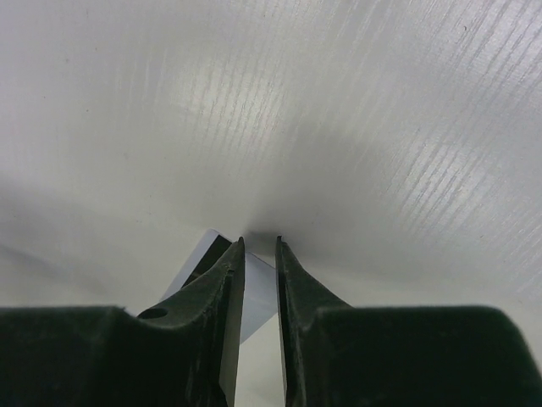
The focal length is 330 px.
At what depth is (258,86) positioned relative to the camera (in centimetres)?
11.5

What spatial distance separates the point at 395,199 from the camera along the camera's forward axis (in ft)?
0.414

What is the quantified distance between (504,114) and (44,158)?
187 mm

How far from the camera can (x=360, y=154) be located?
0.120 meters

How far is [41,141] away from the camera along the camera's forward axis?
14.9 cm

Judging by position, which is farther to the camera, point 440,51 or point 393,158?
point 393,158

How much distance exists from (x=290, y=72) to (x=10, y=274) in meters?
0.221

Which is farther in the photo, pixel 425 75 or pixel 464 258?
pixel 464 258

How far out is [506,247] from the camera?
0.126 m

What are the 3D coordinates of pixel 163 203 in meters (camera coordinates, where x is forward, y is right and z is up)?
(0.152, -0.050, 0.001)

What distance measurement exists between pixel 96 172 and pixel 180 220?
0.044 m

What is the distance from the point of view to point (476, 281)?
0.450 ft

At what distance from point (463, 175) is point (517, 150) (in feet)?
0.057

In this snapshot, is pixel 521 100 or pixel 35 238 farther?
pixel 35 238

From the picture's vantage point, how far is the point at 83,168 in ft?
0.499

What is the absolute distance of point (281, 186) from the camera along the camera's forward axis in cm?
13.4

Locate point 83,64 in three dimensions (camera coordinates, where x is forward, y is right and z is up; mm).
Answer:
(125, -72, 54)

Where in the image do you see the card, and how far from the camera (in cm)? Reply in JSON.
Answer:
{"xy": [257, 292], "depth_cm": 16.9}
